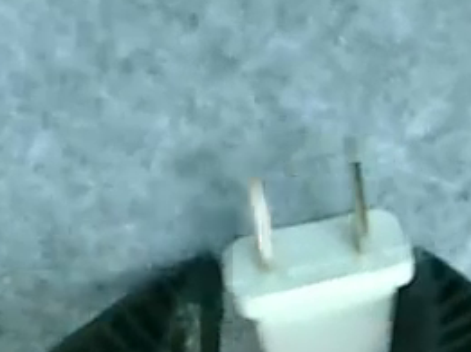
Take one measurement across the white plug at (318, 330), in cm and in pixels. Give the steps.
Actual span ≈ 2.3 cm
Opposite edges: (235, 310), (389, 347)
Apparent span = √((389 − 235)² + (347 − 310)²) = 158 px
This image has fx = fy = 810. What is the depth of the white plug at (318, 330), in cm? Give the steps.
Distance from the camera = focal length × actual span / apparent span = 810 × 2.3 / 158 = 11.8 cm
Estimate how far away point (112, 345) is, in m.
0.100
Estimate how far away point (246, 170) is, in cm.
11.4
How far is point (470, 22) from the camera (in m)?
0.112
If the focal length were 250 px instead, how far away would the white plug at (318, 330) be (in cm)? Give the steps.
Distance from the camera = focal length × actual span / apparent span = 250 × 2.3 / 158 = 3.6 cm
